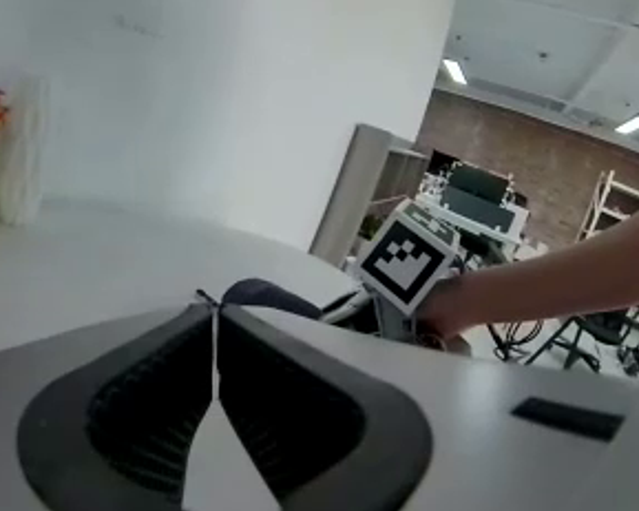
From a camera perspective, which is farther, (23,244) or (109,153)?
(109,153)

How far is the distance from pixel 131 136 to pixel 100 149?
6.2 cm

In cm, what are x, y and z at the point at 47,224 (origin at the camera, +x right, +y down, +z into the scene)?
(-37.4, -1.9, 37.3)

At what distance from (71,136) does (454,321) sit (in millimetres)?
546

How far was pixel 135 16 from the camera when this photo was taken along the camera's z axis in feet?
1.196

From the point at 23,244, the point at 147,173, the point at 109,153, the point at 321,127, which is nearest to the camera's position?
the point at 23,244

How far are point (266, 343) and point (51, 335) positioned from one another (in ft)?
0.952

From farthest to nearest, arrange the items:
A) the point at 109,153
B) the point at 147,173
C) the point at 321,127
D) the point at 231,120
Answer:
the point at 321,127 > the point at 231,120 > the point at 147,173 > the point at 109,153

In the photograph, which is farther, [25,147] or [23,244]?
[23,244]

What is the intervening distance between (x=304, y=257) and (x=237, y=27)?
0.482 m

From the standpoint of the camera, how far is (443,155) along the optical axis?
5.228 meters

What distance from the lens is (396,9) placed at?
3.552 ft

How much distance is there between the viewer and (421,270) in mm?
294

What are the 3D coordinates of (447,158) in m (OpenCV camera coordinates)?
(2.000, -1.367, 5.097)

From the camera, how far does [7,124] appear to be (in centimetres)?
25.9

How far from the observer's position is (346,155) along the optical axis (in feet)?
4.131

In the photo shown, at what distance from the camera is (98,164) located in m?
0.458

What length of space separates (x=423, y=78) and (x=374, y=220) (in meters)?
0.823

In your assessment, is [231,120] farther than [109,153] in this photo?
Yes

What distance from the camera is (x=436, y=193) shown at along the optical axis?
3980mm

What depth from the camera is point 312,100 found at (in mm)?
893

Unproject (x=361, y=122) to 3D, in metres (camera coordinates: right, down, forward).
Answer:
(0.175, -0.482, 1.219)

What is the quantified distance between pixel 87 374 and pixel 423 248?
0.873 ft
